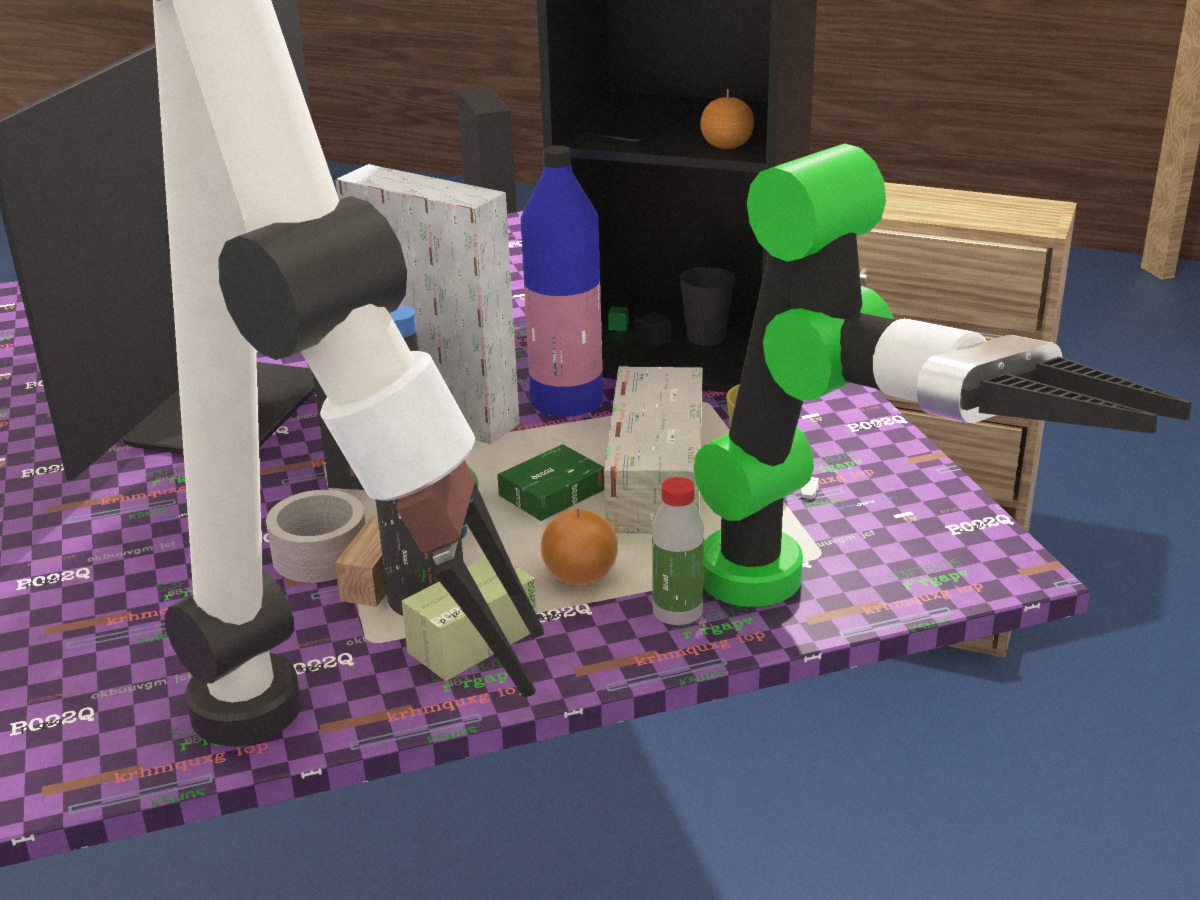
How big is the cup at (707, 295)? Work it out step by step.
Physical size ≈ 10.2 cm
Edge pixels: (707, 267), (707, 345)
Size in pixels = 345 - 267 = 78 px
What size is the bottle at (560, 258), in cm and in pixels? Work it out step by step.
Physical size ≈ 31.6 cm
Edge pixels: (555, 145), (569, 415)
Size in pixels = √((569 - 555)² + (415 - 145)²) = 270 px
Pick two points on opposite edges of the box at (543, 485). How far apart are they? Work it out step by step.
Physical size ≈ 10.0 cm
Edge pixels: (510, 502), (592, 461)
Size in pixels = √((592 - 510)² + (502 - 461)²) = 92 px
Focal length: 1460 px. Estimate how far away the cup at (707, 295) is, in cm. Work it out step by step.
Distance = focal length · physical size / size in pixels = 1460 · 10.2 / 78 = 190.9 cm
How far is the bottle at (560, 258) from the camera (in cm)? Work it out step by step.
Distance = focal length · physical size / size in pixels = 1460 · 31.6 / 270 = 170.9 cm
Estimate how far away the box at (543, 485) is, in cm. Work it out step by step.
Distance = focal length · physical size / size in pixels = 1460 · 10.0 / 92 = 158.7 cm
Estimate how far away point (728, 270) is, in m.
1.93
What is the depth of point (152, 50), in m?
1.51
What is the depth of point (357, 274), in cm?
81.0
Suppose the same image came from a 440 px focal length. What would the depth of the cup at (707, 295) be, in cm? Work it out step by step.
Distance = focal length · physical size / size in pixels = 440 · 10.2 / 78 = 57.5 cm
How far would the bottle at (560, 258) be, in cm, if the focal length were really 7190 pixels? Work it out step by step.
Distance = focal length · physical size / size in pixels = 7190 · 31.6 / 270 = 841.5 cm
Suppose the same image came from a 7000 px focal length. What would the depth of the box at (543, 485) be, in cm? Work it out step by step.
Distance = focal length · physical size / size in pixels = 7000 · 10.0 / 92 = 760.9 cm
